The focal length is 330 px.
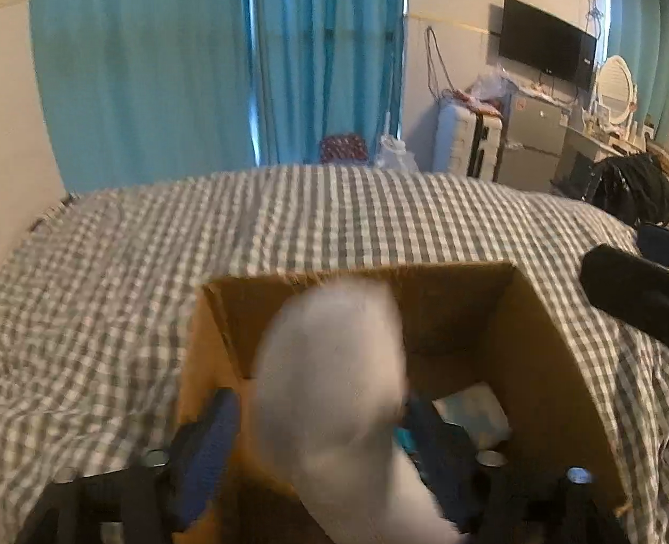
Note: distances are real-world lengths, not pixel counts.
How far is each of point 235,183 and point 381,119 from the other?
1.760 meters

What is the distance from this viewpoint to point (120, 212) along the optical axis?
0.432m

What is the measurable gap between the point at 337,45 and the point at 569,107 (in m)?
1.535

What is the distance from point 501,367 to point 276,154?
6.931 ft

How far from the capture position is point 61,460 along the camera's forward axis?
0.147 metres

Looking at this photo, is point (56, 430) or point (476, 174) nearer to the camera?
point (56, 430)

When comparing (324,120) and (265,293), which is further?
(324,120)

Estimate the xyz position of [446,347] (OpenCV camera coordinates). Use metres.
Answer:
(0.094, 0.061, 0.258)

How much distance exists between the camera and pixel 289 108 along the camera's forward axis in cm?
189.4

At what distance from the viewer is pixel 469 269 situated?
0.675ft

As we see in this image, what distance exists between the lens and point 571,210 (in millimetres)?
424

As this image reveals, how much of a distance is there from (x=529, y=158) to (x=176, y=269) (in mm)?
1852

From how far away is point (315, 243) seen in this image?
0.364m

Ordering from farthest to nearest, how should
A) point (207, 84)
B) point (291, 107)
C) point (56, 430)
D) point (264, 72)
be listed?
point (291, 107)
point (264, 72)
point (207, 84)
point (56, 430)

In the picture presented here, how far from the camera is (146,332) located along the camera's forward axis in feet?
0.882

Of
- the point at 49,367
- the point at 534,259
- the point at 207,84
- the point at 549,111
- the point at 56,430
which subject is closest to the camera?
the point at 56,430

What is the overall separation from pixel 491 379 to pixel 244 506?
210 mm

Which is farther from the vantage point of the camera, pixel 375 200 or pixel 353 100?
pixel 353 100

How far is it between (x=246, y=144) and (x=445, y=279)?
1.899 meters

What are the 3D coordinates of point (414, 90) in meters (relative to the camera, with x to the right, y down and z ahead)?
(0.482, -1.108, 1.731)

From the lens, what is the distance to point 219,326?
7.53 inches

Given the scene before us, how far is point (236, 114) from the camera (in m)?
1.601

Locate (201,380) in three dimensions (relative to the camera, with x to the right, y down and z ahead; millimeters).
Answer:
(-67, 53, 148)
